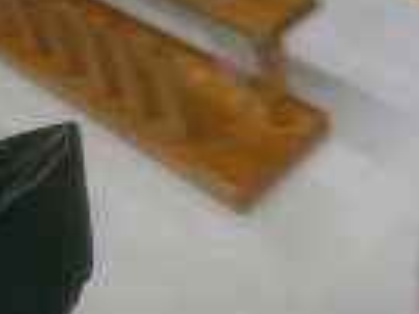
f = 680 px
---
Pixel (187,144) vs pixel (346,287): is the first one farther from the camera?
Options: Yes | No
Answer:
Yes
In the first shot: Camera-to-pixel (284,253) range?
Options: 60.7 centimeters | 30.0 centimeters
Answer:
30.0 centimeters
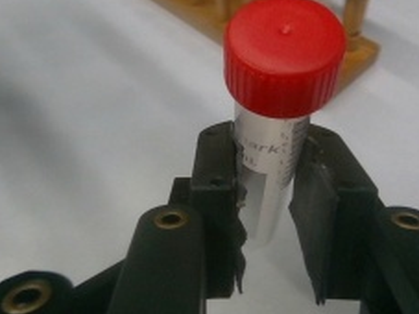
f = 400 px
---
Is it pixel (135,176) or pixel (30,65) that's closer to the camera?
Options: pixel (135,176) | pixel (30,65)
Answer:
pixel (135,176)
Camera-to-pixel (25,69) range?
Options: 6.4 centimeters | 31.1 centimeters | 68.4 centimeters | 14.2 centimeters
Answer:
31.1 centimeters
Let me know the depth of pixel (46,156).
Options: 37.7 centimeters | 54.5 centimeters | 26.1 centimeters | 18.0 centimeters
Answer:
26.1 centimeters
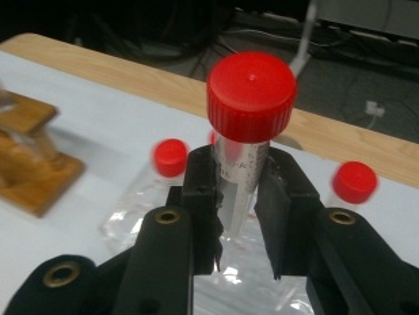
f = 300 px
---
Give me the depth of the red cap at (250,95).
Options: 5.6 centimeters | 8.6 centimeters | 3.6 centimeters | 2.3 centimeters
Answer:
5.6 centimeters
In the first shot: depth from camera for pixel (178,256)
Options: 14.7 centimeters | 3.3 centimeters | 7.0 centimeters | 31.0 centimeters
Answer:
31.0 centimeters
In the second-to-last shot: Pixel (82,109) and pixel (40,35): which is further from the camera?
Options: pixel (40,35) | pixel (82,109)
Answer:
pixel (40,35)
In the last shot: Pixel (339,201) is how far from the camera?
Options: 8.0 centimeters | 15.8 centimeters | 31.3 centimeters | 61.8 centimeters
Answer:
15.8 centimeters
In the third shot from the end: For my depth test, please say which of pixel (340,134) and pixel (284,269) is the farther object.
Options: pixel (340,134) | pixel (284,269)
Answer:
pixel (340,134)
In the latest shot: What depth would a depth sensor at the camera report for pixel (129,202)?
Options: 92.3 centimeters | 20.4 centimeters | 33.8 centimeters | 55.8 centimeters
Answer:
20.4 centimeters
